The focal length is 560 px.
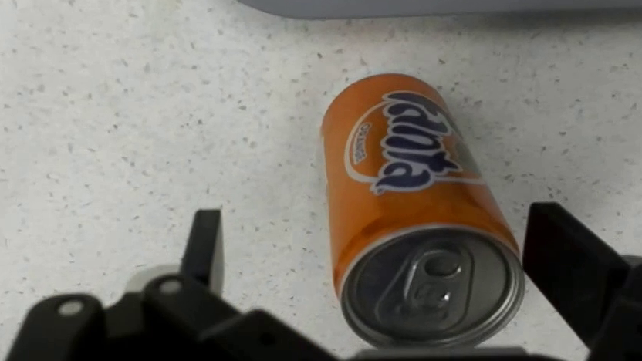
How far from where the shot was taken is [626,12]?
234 mm

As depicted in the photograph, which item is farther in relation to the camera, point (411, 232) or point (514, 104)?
point (514, 104)

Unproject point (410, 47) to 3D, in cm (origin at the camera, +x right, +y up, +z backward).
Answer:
(3.7, 5.6, -23.8)

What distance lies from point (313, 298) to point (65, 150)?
6.11 inches

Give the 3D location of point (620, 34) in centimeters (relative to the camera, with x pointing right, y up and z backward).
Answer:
(12.0, 5.9, -23.9)

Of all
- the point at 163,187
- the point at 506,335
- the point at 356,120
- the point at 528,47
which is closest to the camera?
the point at 356,120

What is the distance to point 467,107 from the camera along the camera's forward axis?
0.836ft

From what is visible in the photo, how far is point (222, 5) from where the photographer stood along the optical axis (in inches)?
8.80

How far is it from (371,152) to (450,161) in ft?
0.09

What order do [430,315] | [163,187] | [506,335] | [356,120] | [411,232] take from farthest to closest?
1. [506,335]
2. [163,187]
3. [356,120]
4. [430,315]
5. [411,232]

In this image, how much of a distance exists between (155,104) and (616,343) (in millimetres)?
205

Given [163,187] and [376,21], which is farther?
[163,187]

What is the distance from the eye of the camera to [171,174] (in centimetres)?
26.9

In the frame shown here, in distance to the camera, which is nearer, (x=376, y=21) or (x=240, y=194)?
(x=376, y=21)

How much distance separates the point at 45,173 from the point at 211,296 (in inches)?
7.73

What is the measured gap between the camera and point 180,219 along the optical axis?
28.4cm

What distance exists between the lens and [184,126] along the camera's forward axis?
0.25m

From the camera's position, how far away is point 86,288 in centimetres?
31.0

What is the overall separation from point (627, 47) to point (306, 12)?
5.32 inches

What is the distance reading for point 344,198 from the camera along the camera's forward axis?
0.615ft

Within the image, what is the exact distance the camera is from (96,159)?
0.26 m

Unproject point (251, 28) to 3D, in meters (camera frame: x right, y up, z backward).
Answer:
(-0.029, 0.063, -0.230)

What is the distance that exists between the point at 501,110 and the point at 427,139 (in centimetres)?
7.8
